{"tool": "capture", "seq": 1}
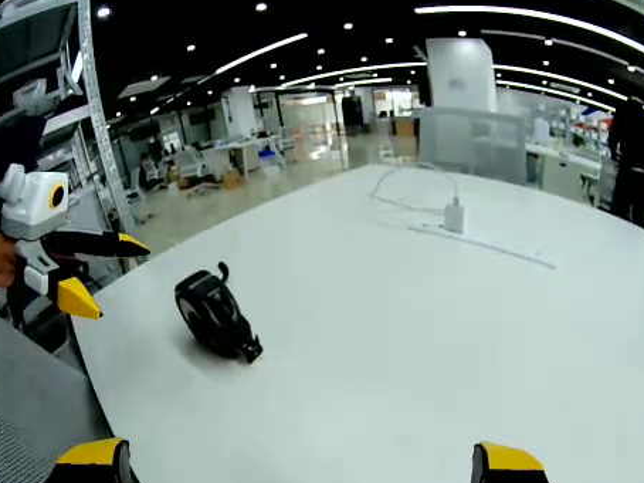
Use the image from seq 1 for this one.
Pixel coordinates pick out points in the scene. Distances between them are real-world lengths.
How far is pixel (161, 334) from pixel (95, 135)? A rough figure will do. 0.9 m.
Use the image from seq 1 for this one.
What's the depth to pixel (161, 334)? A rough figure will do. 0.3 m.
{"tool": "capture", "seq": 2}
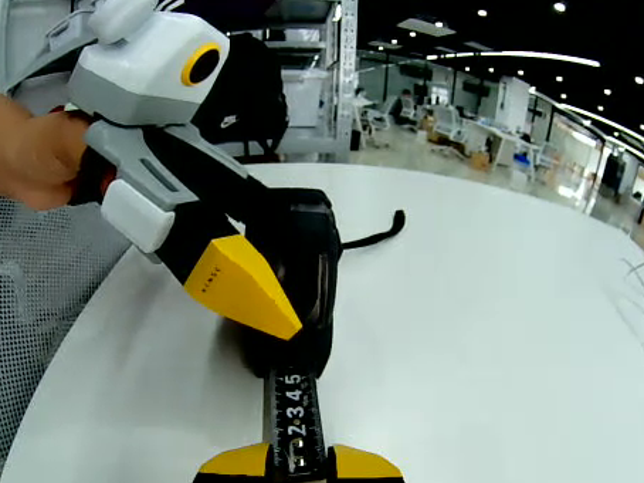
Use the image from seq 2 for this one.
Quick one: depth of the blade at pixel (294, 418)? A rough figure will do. 0.1 m.
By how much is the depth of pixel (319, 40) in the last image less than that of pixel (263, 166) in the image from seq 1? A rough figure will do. 3.1 m.
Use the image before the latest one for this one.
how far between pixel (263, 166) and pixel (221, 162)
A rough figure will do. 0.7 m.
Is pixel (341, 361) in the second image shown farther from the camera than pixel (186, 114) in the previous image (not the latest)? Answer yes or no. No.
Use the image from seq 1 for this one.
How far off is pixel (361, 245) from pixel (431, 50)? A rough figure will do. 5.5 m.
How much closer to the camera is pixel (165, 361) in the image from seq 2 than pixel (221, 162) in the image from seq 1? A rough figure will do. 4.5 m.
